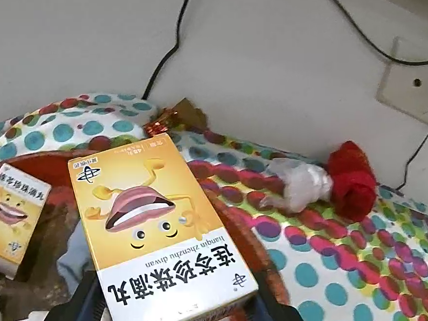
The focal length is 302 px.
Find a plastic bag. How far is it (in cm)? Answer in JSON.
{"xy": [297, 183], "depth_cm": 28.3}
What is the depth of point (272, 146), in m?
0.392
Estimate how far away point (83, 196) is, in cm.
11.7
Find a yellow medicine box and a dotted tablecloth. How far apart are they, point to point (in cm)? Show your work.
Yellow medicine box: at (156, 236), depth ≈ 10.6 cm
Dotted tablecloth: at (370, 309), depth ≈ 22.0 cm
Gap across the image ≈ 20.6 cm
Depth gap = 22.0 - 10.6 = 11.4 cm
Straight-line distance = √(gap across the image² + depth gap²) = √(20.6² + 11.4²) = 23.5 cm
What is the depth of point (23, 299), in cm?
20.3
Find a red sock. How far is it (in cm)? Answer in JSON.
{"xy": [351, 178], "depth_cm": 27.8}
